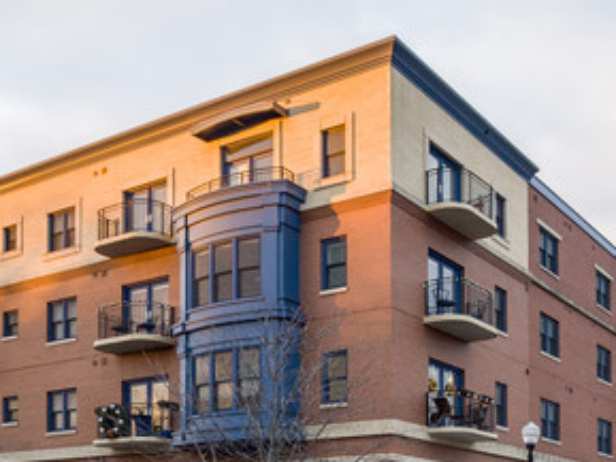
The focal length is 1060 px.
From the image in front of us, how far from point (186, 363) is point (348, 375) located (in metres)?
5.66

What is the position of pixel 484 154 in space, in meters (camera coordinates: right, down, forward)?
(5.87, -2.55, 35.08)

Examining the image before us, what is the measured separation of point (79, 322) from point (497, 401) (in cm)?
1487

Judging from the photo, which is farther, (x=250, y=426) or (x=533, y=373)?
(x=533, y=373)

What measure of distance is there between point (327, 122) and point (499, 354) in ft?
31.9

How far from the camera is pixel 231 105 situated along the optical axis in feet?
112

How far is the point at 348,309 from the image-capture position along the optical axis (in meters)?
29.9

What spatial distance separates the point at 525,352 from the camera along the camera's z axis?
36.3m

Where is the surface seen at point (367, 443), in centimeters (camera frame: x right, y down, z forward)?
(162, 582, 2875)

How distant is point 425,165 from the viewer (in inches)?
1237

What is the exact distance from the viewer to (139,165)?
36955mm

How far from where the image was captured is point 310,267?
31.2 metres

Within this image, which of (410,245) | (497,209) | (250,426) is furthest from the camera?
(497,209)

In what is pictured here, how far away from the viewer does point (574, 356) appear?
134 feet

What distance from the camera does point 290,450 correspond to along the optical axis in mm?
26354

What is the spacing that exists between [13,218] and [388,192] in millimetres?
18220

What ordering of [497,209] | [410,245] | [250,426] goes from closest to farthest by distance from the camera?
[250,426] < [410,245] < [497,209]

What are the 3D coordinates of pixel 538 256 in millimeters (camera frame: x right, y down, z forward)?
(8426, 922, 38397)

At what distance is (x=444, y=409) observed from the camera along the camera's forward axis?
98.7 feet

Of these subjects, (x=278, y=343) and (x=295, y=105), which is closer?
(x=278, y=343)

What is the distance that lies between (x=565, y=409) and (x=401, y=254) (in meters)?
13.3

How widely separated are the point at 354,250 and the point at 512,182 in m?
9.23
